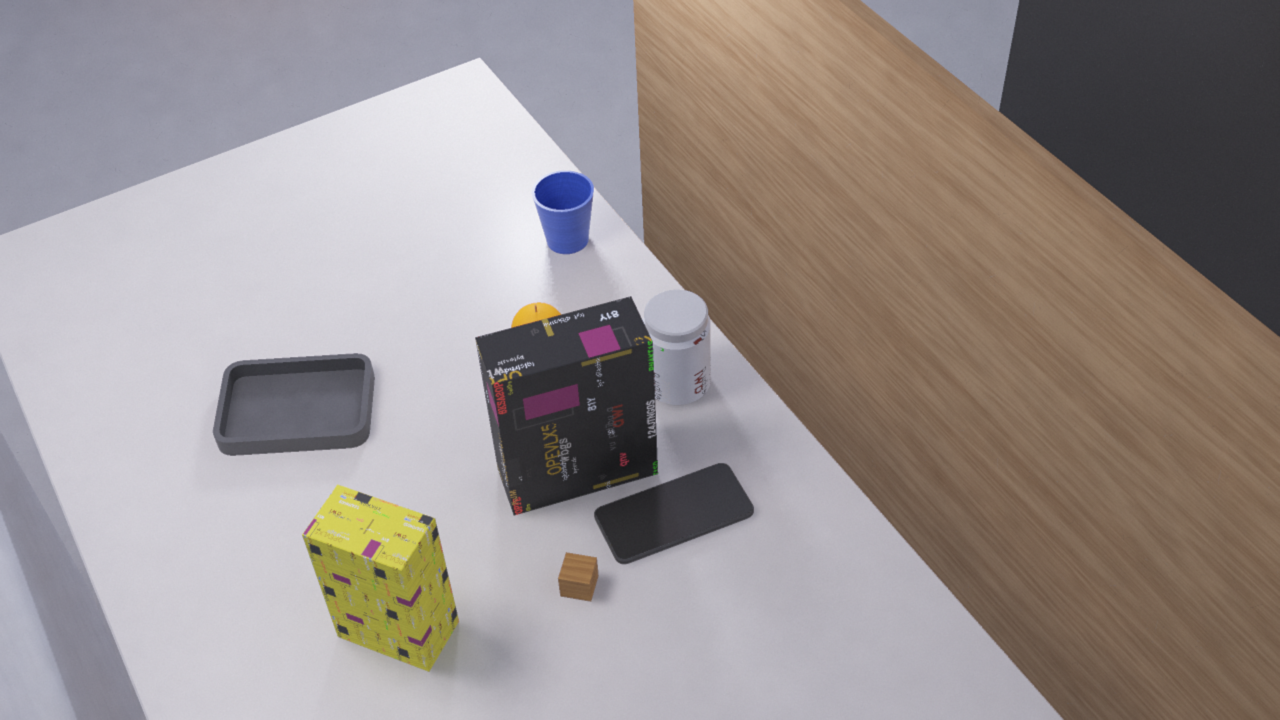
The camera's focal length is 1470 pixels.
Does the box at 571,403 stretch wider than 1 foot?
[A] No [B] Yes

A

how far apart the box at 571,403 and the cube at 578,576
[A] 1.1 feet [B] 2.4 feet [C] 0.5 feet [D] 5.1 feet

C

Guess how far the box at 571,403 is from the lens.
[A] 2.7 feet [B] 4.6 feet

B

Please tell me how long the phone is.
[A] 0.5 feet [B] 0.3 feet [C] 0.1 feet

A

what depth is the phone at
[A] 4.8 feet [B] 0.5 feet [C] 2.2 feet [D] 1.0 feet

A

